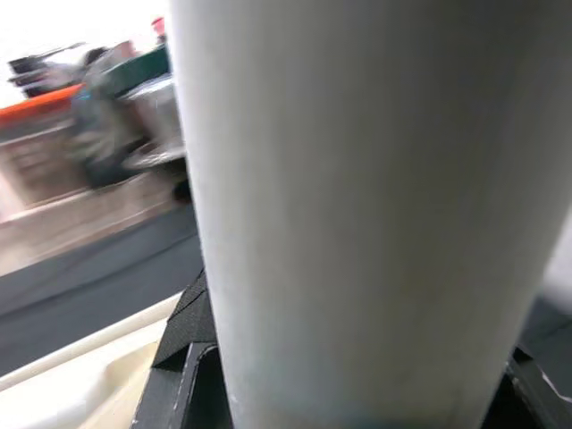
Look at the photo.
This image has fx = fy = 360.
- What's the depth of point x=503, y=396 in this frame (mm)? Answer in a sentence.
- The range from the camera to point x=503, y=396 is 64 millimeters.
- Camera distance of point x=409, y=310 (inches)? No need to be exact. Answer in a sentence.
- In camera coordinates, point x=409, y=310 has a depth of 2 inches.
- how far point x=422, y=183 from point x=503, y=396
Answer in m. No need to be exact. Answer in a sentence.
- The direct distance between point x=422, y=183 and point x=503, y=396 works out to 0.05 meters.
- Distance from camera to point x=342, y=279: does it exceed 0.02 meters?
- Yes
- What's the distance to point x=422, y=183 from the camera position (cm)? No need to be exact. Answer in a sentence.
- The distance between the lens and point x=422, y=183 is 4 centimeters.
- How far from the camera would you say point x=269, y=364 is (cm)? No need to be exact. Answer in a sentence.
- From the lens, point x=269, y=364 is about 5 centimeters away.
